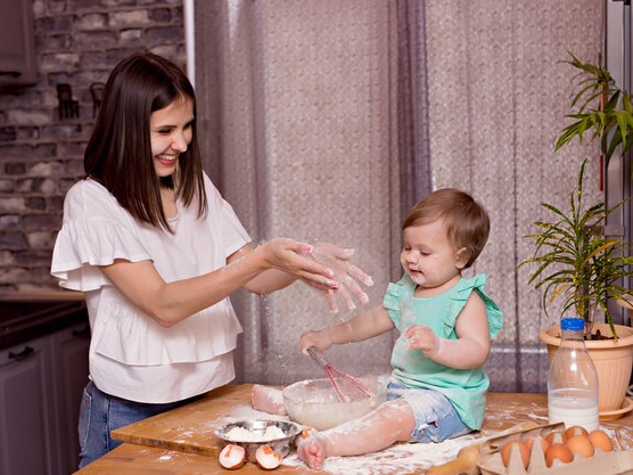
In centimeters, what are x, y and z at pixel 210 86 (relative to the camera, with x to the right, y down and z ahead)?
(-39, -55, 304)

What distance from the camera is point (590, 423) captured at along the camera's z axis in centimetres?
152

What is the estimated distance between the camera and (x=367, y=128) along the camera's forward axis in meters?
2.94

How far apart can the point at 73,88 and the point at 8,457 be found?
1433 millimetres

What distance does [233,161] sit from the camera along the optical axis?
9.99 ft

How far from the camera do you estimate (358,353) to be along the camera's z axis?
232cm

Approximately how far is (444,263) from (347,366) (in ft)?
1.59

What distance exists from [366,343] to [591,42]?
4.13 ft

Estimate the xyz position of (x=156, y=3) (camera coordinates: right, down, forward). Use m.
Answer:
(-0.60, -0.88, 3.14)

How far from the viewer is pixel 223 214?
6.40 ft

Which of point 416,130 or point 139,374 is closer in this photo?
point 139,374

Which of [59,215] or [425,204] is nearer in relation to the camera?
[425,204]

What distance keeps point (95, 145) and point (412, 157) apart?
53.6 inches

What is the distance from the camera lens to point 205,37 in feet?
9.92

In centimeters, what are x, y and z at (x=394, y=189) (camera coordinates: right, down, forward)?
(27, -17, 291)

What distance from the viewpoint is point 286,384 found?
204 cm

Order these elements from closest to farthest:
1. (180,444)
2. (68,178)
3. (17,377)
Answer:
(180,444) → (17,377) → (68,178)

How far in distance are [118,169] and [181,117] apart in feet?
0.55

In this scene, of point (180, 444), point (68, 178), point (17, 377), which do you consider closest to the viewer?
point (180, 444)

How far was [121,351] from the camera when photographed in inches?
68.5

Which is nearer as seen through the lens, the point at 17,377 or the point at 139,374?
the point at 139,374

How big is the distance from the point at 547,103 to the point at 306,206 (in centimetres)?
90

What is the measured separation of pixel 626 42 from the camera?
2.33 m
